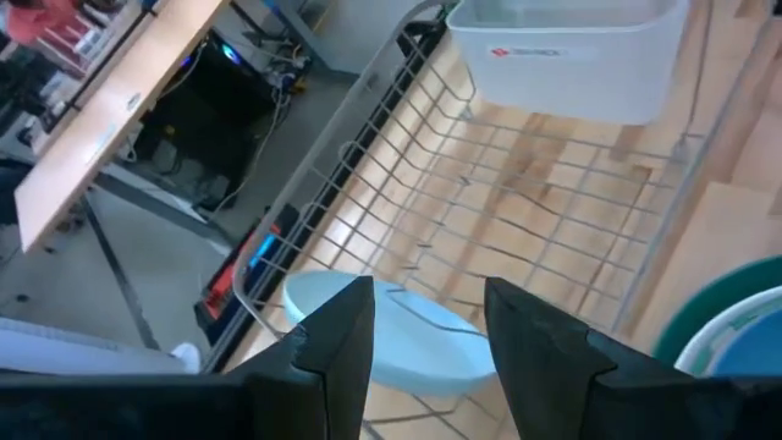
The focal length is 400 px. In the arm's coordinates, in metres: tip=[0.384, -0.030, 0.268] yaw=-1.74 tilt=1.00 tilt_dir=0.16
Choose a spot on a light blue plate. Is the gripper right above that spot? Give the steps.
Light blue plate: pixel (433, 361)
Going straight down, the gripper lands at: (565, 413)
Error right in the picture: about -0.066 m
Error up in the picture: about 0.024 m
Picture right, in the arm's axes = (cos(yaw), sin(yaw)) = (cos(-1.74), sin(-1.74)) = (-0.168, -0.986)
Picture up, in the arm's axes = (-sin(yaw), cos(yaw)) = (0.986, -0.168)
Move = error right * picture right + error up * picture up = -0.066 * (-0.168, -0.986) + 0.024 * (0.986, -0.168) = (0.035, 0.061) m
Target = tip + move = (0.384, -0.030) + (0.035, 0.061) = (0.419, 0.031) m
Length of the move = sqrt(0.035^2 + 0.061^2) = 0.070 m
Lined up (within 0.02 m)? 0.070 >= 0.02, so no
